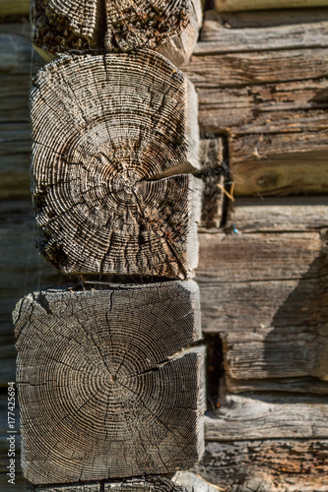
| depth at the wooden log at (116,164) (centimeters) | 74.4 |
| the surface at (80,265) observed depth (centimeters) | 75.3 |
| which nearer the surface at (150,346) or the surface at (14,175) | surface at (150,346) |
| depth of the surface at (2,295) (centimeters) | 94.7 |
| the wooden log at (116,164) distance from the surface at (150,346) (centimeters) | 19.7 |
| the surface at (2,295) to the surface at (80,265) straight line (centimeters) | 23.7 |
